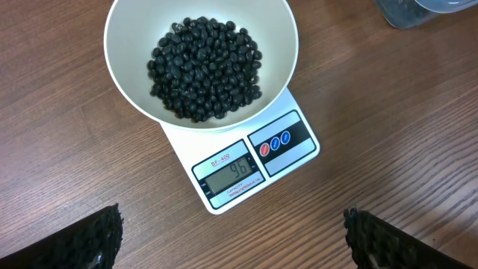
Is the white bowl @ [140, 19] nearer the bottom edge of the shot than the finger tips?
No.
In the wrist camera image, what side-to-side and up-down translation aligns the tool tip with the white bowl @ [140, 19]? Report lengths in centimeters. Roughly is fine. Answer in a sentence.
To aim the arm at the white bowl @ [140, 19], jog it 10 cm left and 7 cm up.
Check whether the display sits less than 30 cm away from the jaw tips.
Yes.
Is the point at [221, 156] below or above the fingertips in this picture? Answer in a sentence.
The point at [221, 156] appears above the fingertips in the picture.
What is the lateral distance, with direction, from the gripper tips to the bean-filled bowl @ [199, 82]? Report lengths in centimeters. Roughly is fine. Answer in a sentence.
The left-right offset of the bean-filled bowl @ [199, 82] with respect to the end effector is 4 cm left.
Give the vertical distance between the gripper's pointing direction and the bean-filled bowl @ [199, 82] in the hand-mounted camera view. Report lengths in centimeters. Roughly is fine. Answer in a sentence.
The up/down move of the end effector in its own frame that lines it up with the bean-filled bowl @ [199, 82] is 1 cm up.
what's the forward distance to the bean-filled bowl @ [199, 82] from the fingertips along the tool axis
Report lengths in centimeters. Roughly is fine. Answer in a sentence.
The forward offset of the bean-filled bowl @ [199, 82] from the gripper's fingertips along the tool axis is 18 cm.
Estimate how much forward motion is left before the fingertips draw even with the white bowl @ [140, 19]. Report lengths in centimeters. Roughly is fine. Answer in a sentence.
Measured along the approach axis, the fingertips are short of the white bowl @ [140, 19] by 20 cm.
